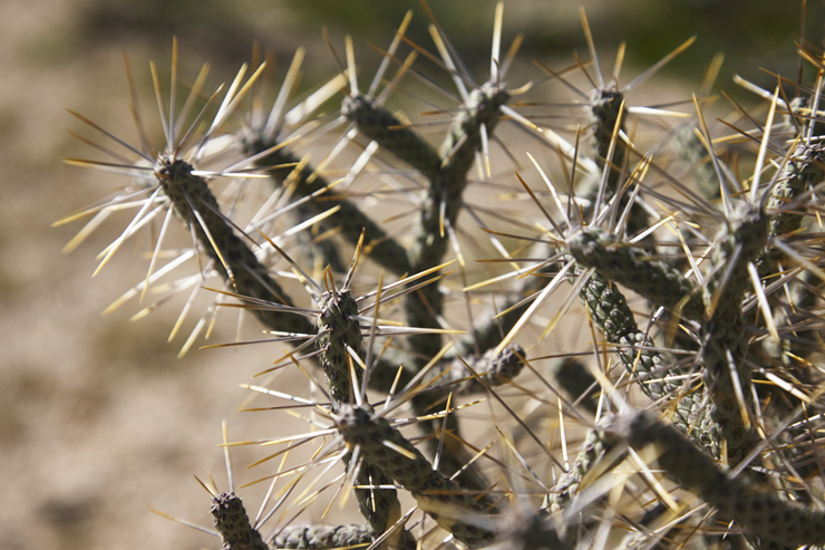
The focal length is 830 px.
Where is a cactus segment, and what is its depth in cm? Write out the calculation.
Pixel: (730, 328)
Edges: (728, 460), (739, 210)
Span in the image = √((739 − 728)² + (460 − 210)²) = 250 px
Physical span ≈ 7.5 cm
Depth = focal length × physical span / span in the image = 830 × 7.5 / 250 = 24.9 cm
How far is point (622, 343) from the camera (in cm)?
28.6
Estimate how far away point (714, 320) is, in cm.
25.1
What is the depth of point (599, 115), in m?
0.317
